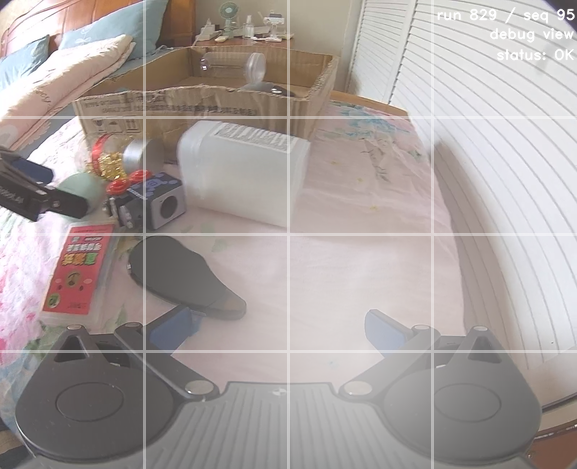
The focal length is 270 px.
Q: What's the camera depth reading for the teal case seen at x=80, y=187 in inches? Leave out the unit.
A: 7.1
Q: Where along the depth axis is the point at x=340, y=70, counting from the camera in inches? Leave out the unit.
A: 48.7
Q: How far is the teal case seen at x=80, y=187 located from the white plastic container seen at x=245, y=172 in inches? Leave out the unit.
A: 5.9
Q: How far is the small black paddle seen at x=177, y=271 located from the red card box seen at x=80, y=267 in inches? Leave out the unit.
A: 3.0
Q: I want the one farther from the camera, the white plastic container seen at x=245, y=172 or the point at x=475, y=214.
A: point at x=475, y=214
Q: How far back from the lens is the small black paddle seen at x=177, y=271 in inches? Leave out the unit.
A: 6.1
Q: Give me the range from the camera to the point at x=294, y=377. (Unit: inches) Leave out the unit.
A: 5.2
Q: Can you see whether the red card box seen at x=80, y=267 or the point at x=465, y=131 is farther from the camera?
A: point at x=465, y=131
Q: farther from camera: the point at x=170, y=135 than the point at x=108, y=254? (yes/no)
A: Yes.
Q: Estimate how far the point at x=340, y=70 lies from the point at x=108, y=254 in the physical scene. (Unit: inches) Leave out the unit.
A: 60.5
